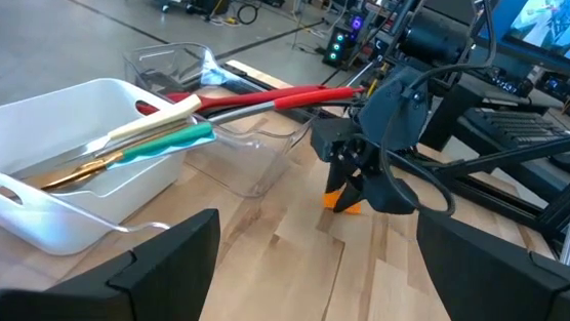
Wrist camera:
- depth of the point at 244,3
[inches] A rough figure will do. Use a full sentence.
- Measured from the camera, the point at 244,3 is 202 inches away.
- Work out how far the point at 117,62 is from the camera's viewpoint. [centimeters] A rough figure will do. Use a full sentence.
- Measured from the camera, the point at 117,62 is 259 centimeters away.
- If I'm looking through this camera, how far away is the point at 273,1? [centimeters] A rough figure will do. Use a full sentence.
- In camera coordinates, the point at 273,1 has a depth of 536 centimeters.
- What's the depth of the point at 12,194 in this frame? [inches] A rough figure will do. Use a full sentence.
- The point at 12,194 appears at a camera distance of 12 inches.
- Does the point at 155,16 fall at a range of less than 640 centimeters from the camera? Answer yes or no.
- Yes.
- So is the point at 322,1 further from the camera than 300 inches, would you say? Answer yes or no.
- No.
